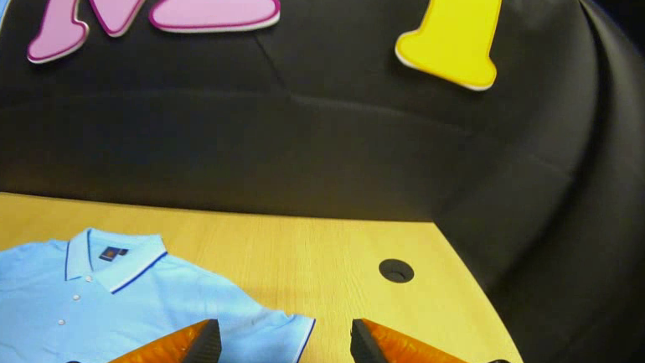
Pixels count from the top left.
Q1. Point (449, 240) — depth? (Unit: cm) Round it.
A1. 54 cm

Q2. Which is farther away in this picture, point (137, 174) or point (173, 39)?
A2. point (137, 174)

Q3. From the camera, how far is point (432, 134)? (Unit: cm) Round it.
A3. 37 cm

